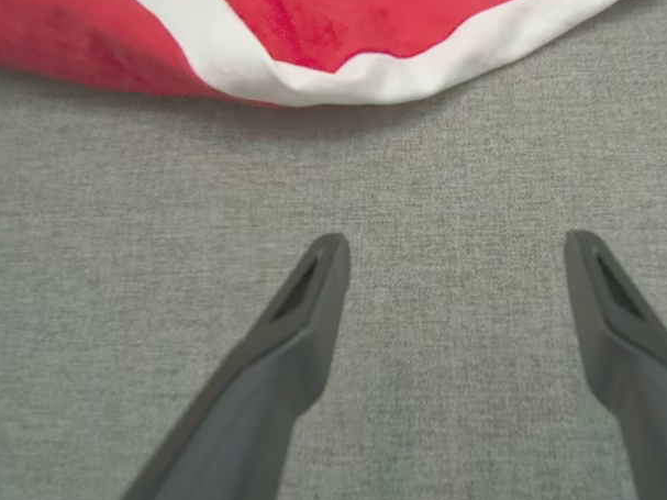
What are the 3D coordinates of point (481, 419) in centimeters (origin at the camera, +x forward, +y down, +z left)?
(13.2, 4.2, -3.6)

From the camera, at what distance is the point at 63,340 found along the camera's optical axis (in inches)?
6.68

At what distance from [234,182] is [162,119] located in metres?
0.039

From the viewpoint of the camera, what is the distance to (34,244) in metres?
0.183

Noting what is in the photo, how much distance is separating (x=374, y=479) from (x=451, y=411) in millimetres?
25

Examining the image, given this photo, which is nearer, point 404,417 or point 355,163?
point 404,417

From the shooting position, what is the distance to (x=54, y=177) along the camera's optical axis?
19.1 cm

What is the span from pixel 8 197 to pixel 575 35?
0.628 feet

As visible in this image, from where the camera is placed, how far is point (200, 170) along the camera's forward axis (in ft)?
0.579

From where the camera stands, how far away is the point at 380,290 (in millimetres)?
148

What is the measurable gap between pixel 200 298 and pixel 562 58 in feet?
0.430

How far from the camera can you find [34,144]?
19.9cm

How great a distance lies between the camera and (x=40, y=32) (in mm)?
186

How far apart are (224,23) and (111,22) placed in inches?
1.40

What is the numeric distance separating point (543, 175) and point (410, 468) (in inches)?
3.36

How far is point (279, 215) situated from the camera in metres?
0.163

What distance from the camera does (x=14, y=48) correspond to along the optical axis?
0.636 ft

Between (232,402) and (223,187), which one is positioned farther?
(223,187)

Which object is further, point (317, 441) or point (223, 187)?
point (223, 187)

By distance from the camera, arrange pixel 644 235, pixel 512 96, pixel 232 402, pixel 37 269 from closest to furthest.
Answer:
pixel 232 402 < pixel 644 235 < pixel 512 96 < pixel 37 269

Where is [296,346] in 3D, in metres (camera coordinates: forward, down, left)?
(0.083, 0.014, 0.005)

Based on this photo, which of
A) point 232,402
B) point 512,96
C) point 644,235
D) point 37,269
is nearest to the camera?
point 232,402

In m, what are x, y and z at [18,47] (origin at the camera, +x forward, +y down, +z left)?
(0.193, -0.067, 0.103)
